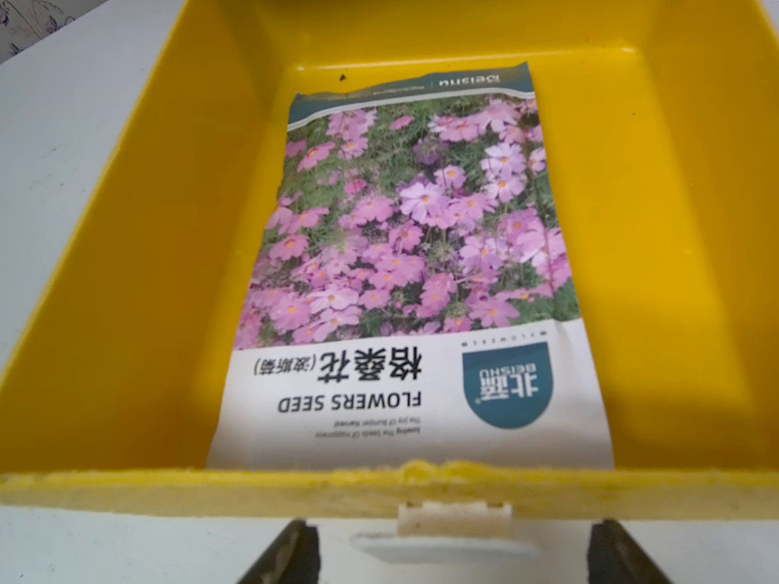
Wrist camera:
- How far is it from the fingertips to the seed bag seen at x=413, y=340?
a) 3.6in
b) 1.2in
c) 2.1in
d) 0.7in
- c)
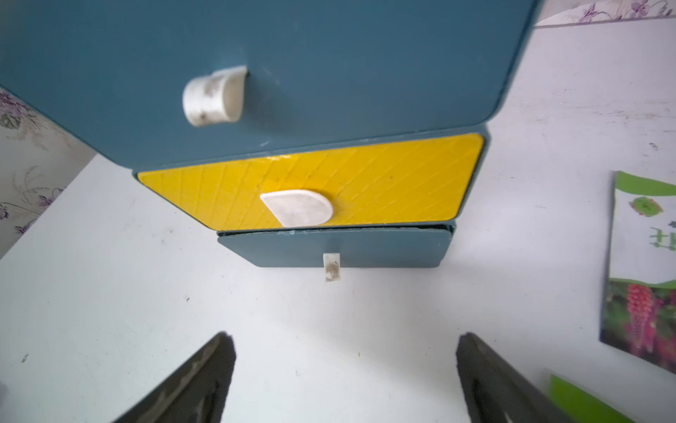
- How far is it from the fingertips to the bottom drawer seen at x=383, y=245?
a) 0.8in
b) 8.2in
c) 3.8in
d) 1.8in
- c)
